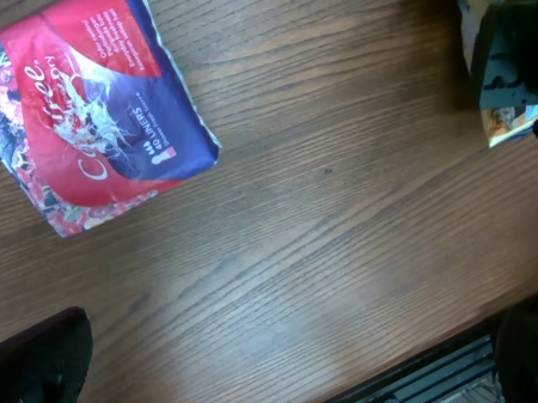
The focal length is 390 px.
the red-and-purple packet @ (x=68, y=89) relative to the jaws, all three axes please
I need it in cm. left: 13.0; up: 2.6; forward: 16.3
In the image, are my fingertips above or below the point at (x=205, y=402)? above
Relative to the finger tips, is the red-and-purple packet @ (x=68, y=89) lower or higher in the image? higher
